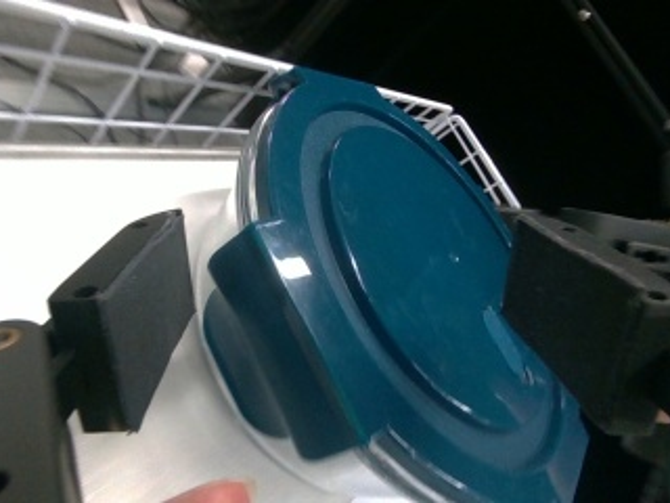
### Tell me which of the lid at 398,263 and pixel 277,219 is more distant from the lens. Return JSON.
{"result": "lid at 398,263"}

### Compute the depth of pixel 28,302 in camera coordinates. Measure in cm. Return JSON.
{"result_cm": 12.0}

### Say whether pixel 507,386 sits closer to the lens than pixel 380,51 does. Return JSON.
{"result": true}

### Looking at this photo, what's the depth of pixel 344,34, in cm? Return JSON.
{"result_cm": 140.3}

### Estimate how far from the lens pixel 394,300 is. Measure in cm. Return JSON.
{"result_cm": 12.0}

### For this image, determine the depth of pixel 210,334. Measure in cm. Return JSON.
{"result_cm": 10.6}

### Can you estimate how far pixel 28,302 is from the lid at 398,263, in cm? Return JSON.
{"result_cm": 10.3}

